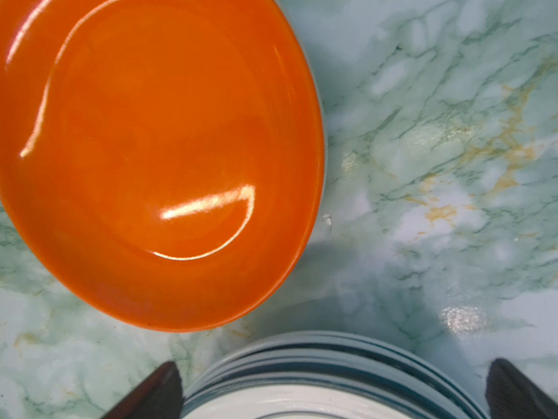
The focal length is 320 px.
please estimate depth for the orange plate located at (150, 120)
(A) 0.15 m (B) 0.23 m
A
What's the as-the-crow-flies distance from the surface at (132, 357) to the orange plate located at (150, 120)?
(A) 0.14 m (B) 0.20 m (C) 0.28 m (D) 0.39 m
A
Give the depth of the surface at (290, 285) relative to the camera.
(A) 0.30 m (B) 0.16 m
B
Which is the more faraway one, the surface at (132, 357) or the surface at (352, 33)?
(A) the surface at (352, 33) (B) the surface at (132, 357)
B
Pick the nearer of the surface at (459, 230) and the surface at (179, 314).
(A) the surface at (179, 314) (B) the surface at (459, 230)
B
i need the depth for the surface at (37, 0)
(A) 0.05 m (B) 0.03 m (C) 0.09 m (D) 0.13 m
D
